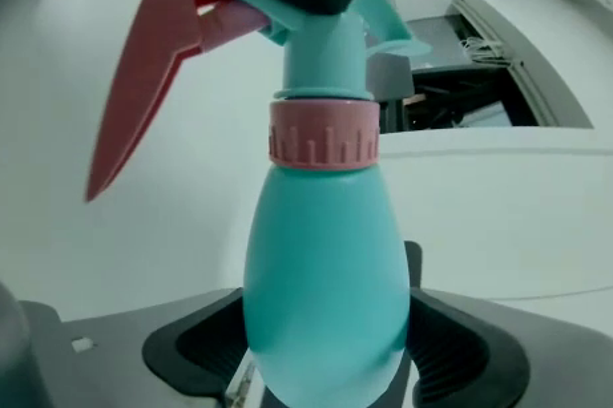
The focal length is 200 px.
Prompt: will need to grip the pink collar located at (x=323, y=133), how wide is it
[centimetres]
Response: around 2.2 cm

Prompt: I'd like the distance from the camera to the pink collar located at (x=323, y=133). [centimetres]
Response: around 6.0 cm

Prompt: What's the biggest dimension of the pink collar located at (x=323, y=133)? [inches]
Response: around 1.5 in

